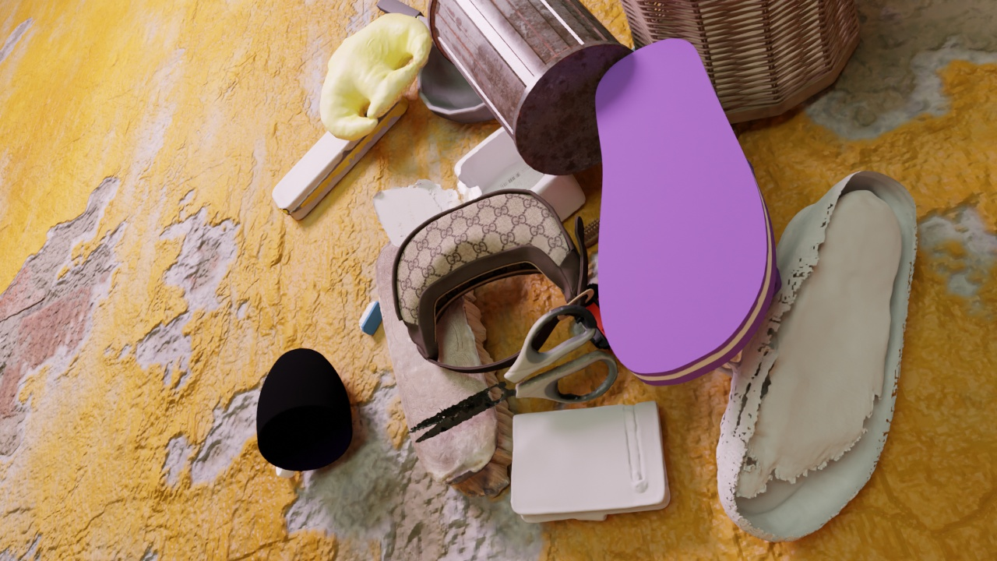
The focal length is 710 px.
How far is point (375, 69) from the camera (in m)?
0.804
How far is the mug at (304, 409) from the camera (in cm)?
68.5
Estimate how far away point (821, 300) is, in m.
0.430
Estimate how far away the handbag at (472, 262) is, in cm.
57.9
